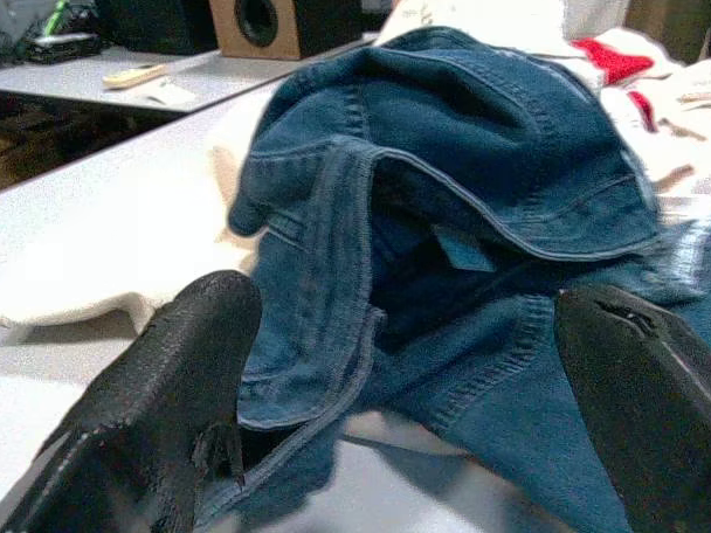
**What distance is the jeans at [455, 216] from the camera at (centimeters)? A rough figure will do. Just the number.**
18

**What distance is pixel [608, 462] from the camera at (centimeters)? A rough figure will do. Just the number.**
8

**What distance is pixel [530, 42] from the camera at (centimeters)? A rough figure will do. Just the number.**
33

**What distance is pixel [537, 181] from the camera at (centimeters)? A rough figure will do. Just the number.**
22

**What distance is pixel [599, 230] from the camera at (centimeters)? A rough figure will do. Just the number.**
21

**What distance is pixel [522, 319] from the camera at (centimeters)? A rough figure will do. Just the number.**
20

